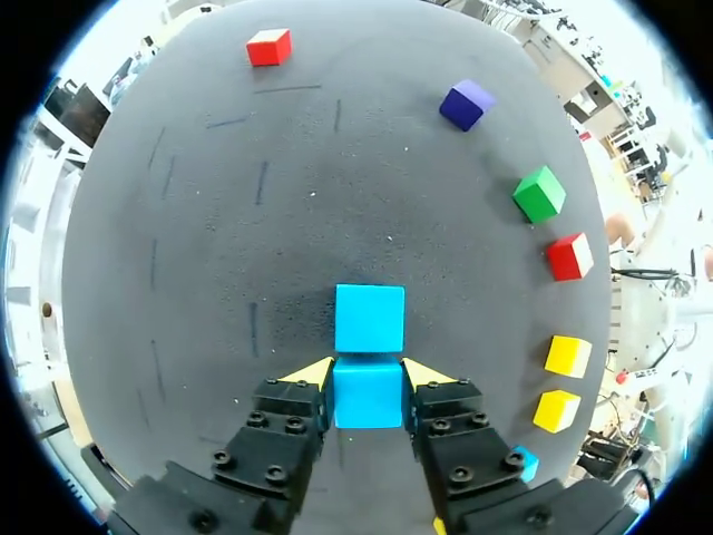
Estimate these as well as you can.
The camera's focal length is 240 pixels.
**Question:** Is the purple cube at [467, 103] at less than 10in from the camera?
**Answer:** yes

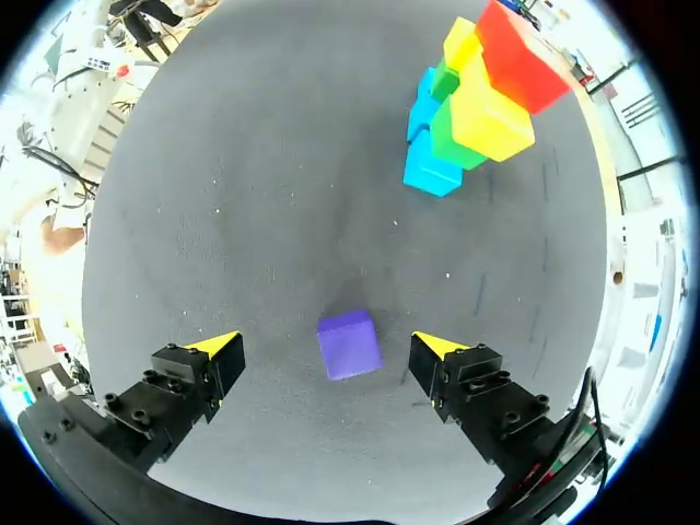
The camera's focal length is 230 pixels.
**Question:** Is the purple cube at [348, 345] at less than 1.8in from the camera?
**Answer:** no

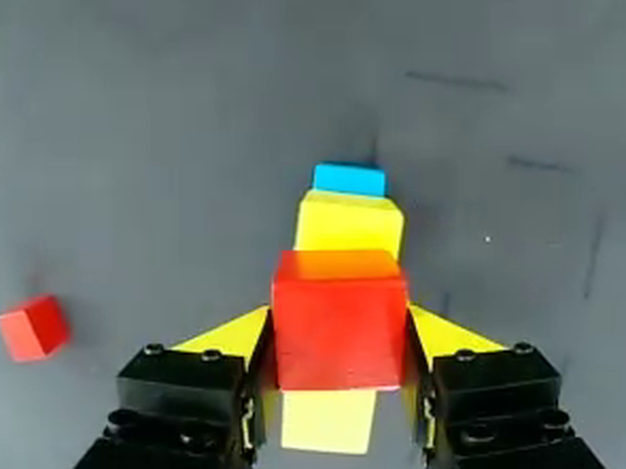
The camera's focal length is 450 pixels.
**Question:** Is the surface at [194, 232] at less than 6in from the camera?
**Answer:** no

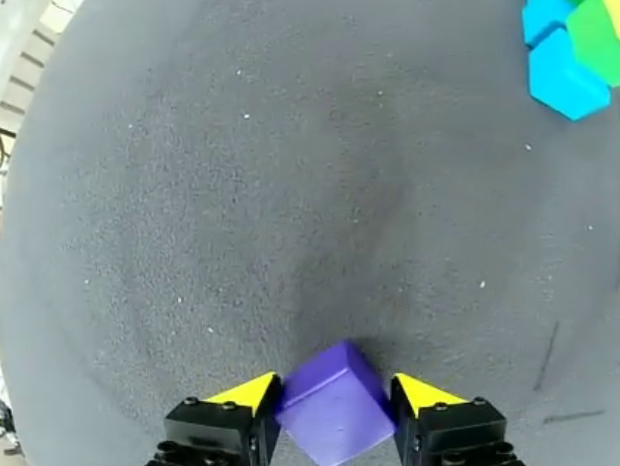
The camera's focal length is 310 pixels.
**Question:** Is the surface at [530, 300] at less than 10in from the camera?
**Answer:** yes

